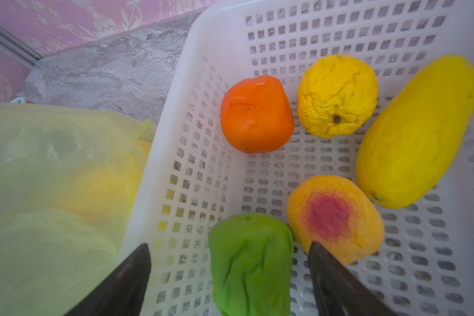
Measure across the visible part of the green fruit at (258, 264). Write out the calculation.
Actual size ≈ 5.5 cm
Edges: (211, 264), (291, 264)
Size in the image = 291 - 211 = 80 px
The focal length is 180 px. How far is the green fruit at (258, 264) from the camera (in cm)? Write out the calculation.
Distance from the camera = focal length * actual size / size in the image = 180 * 5.5 / 80 = 12.4 cm
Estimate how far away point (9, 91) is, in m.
0.542
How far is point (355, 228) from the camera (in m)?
0.117
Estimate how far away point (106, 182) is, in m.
0.162
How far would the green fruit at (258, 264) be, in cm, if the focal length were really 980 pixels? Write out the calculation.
Distance from the camera = focal length * actual size / size in the image = 980 * 5.5 / 80 = 67.4 cm
